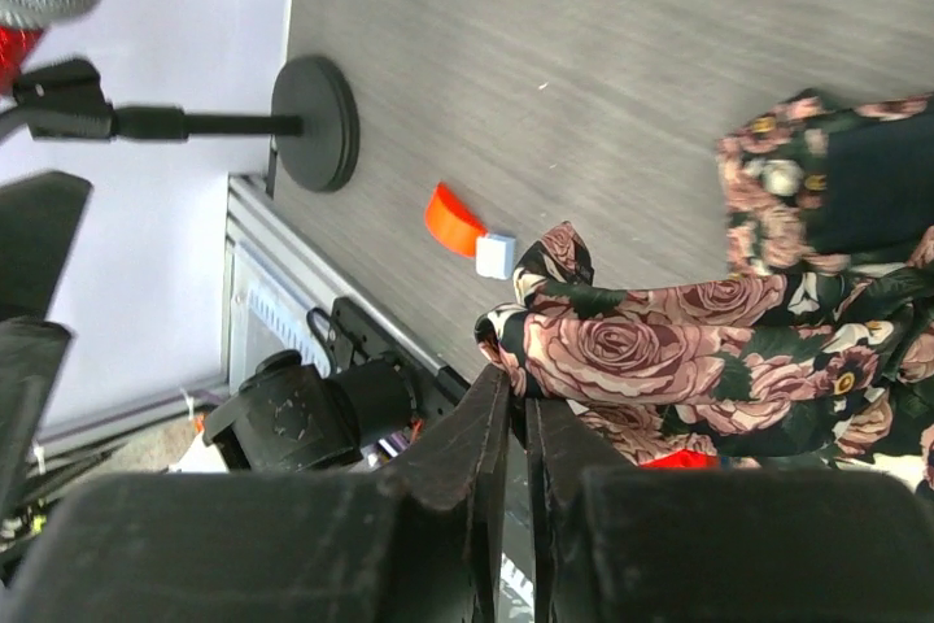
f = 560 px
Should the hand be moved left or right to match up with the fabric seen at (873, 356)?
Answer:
Going by the photo, right.
